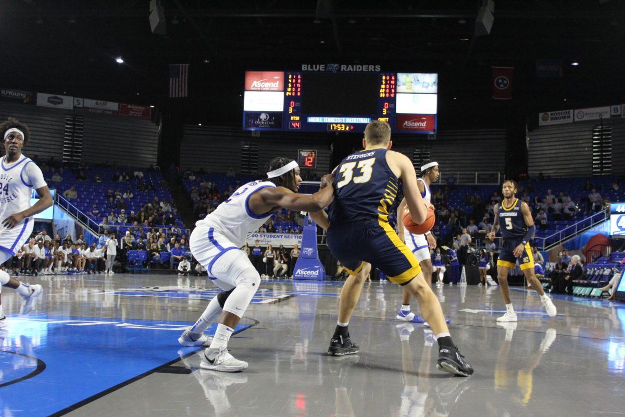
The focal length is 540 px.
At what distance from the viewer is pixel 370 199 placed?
13.2 ft

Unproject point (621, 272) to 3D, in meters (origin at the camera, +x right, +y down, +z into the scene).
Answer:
(7.58, 1.57, 13.25)

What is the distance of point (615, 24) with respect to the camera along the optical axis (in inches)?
755

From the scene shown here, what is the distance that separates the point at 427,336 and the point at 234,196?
2612 millimetres

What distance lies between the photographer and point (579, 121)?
94.1 ft

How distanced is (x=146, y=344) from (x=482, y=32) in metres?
16.1

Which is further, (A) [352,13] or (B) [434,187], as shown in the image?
(B) [434,187]

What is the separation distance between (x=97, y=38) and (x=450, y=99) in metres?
17.4

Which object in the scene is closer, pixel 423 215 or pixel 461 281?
pixel 423 215

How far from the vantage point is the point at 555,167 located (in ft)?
99.9

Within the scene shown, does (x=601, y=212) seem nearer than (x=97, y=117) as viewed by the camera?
Yes

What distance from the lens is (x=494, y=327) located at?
6.46 meters

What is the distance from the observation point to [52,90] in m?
29.8

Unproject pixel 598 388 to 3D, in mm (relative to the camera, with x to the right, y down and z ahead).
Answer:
(1775, 1118, 3350)

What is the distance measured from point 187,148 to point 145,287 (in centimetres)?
2322

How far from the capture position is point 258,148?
34.1m

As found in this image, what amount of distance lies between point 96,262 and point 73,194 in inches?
238

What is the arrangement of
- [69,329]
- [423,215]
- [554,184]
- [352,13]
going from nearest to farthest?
[423,215]
[69,329]
[352,13]
[554,184]

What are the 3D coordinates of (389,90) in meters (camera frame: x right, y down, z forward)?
(2.85, -4.38, 20.03)

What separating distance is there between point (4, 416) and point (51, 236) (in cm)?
2309

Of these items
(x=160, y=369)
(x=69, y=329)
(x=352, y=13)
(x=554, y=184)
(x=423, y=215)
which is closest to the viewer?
(x=160, y=369)

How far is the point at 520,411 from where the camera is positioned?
110 inches

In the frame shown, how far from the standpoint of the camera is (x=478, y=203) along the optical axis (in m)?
26.2
